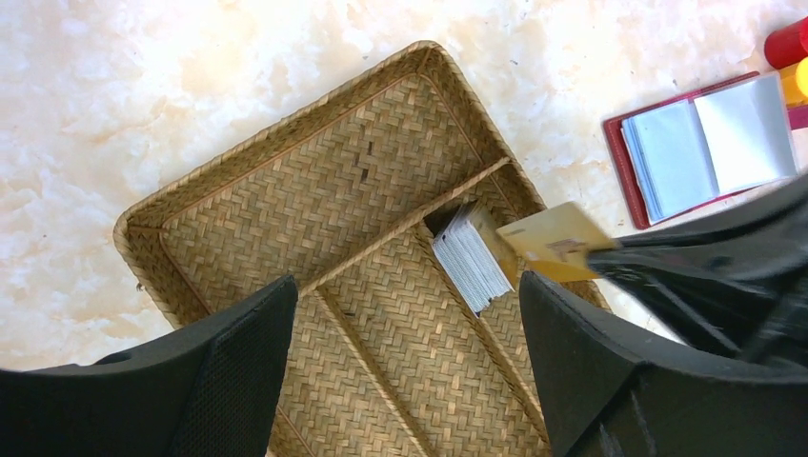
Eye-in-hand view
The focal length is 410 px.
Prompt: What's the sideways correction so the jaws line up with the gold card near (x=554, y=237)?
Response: right by 3 inches

